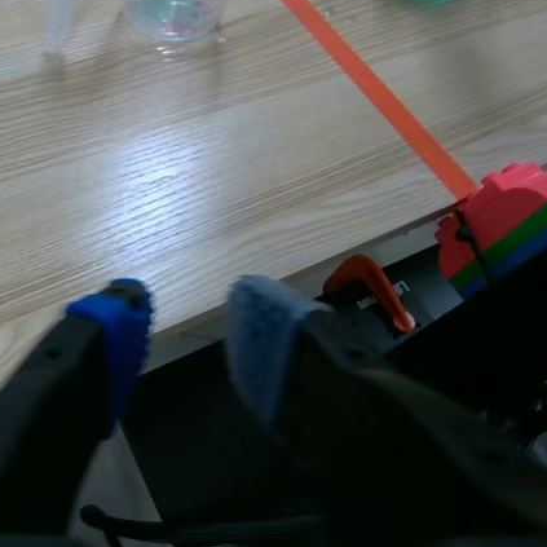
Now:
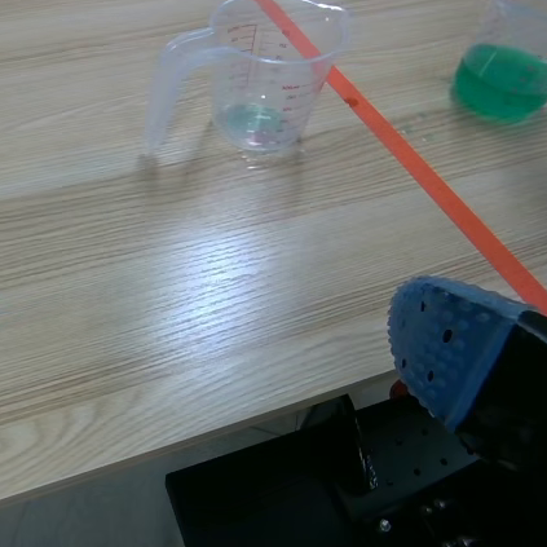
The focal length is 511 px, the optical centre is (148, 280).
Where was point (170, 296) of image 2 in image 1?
[86, 205]
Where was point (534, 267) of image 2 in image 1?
[453, 148]
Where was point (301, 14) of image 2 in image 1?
out of view
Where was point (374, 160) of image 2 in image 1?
[296, 47]
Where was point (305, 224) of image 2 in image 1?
[227, 119]
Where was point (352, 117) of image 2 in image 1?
out of view
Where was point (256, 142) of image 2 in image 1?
[172, 32]
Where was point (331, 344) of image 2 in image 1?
[257, 242]
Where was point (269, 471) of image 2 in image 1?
[209, 375]
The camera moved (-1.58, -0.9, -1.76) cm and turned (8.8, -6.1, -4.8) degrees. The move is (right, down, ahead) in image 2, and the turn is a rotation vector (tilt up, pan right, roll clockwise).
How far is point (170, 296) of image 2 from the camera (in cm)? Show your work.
Match in image 1: (86, 205)
Lens distortion: small
Corrected for the turn = (86, 205) rotated by (-8.8, 6.1, 4.8) degrees = (144, 282)
Parallax in x = 144 − 170 = -26 px
Pixels from centre = 144 − 148 = -4 px
Depth = (focal length × move right − pixels from centre × move ahead) / parallax = (511 × (-1.58) − (-4) × (-1.76)) / (-26) = (-807.38 − 7.04) / (-26) = -814.42 / (-26) = 31.3 cm
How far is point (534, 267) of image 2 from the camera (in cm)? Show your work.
Match in image 1: (453, 148)
Lens distortion: too large to triangulate
Depth by eye ≈ 33.6 cm
